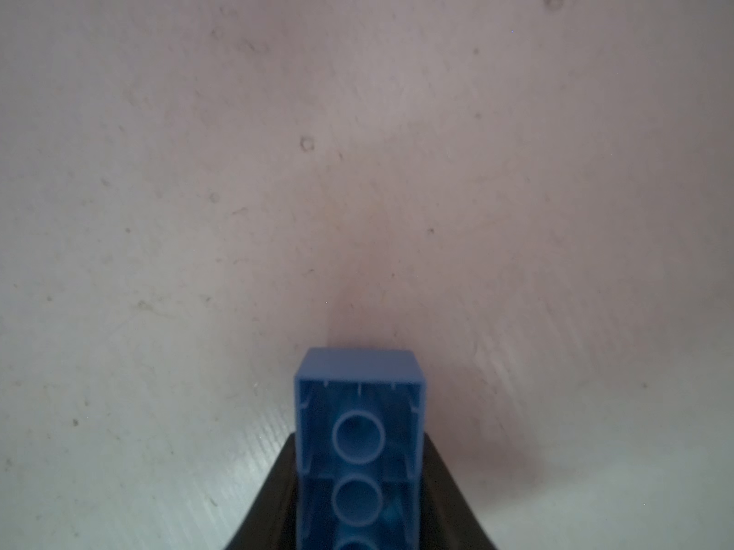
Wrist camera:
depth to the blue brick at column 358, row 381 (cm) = 7.6
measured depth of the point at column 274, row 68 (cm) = 9.1
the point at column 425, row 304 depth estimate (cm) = 9.7
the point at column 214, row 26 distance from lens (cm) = 9.1
